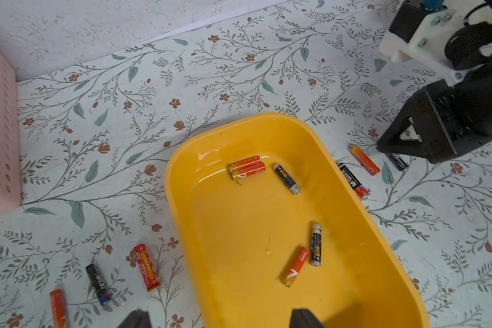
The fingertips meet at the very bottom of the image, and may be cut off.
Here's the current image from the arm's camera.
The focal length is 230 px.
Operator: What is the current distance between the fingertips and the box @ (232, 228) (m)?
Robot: approximately 0.173 m
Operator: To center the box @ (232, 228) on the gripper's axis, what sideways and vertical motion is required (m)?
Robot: 0.007 m right and 0.070 m down
